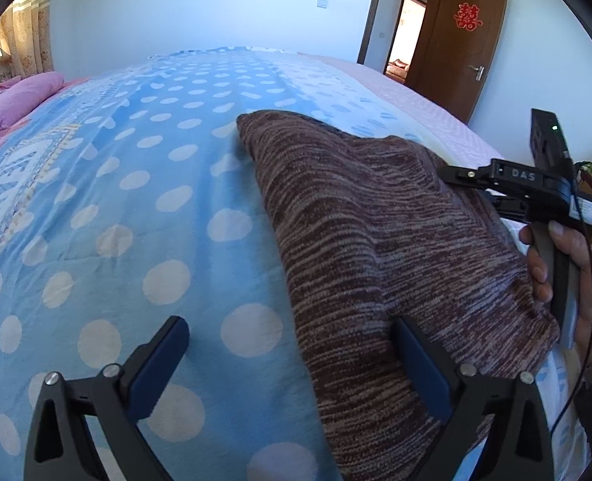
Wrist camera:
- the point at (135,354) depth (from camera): 69 mm.
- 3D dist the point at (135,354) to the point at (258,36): 2149 mm.
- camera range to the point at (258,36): 1430 mm.
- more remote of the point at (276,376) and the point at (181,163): The point at (181,163).
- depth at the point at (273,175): 145 mm.
